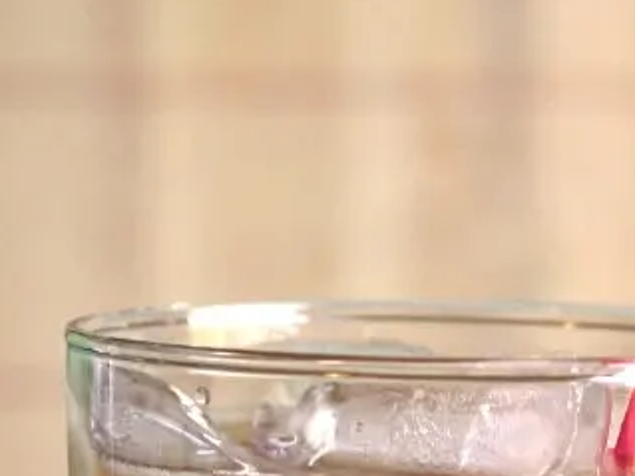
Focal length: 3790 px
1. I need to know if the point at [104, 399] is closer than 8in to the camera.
No
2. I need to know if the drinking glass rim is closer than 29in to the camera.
Yes
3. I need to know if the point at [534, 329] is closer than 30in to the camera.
Yes
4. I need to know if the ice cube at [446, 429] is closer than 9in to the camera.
No
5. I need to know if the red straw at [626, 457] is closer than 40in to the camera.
Yes
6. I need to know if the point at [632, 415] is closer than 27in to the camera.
Yes
